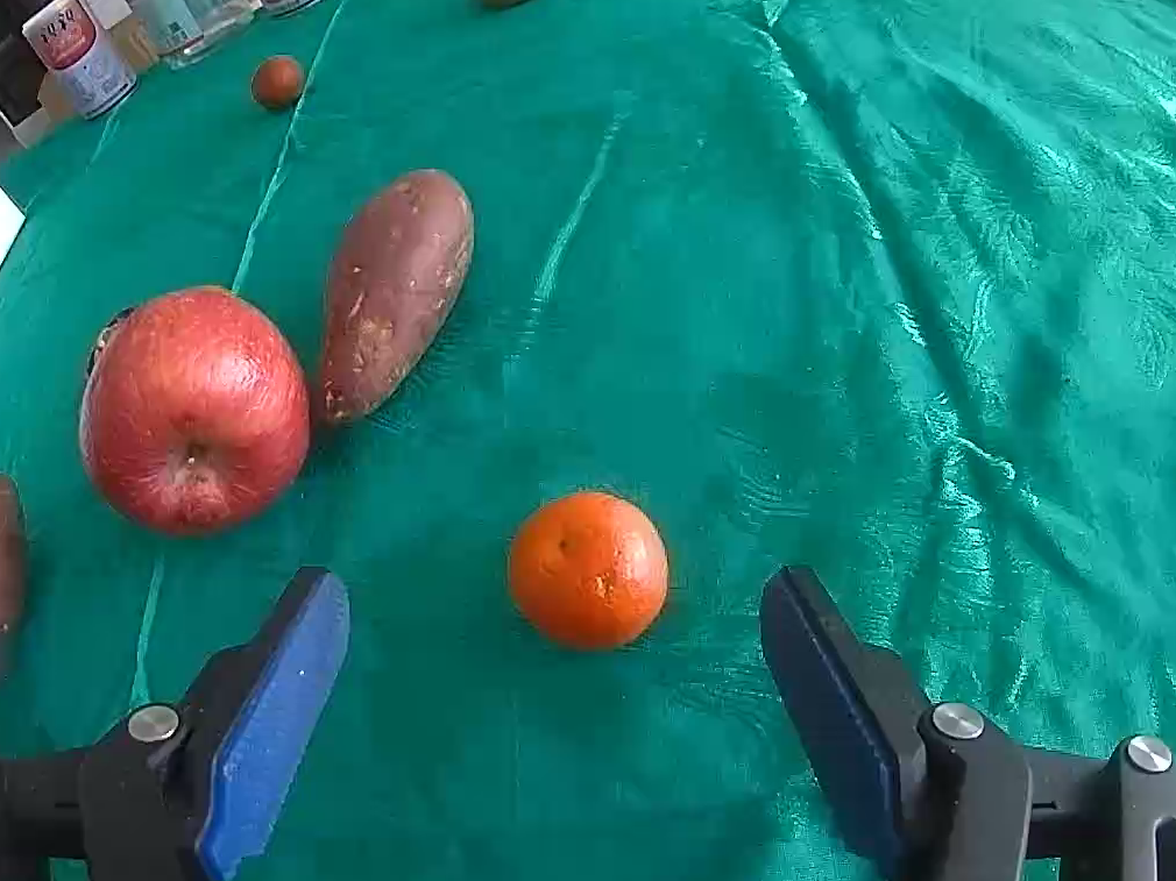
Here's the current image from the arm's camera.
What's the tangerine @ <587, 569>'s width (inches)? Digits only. 1.3
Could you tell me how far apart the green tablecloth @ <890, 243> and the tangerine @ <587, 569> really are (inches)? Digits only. 5.3
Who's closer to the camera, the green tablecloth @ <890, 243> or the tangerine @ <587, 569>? tangerine
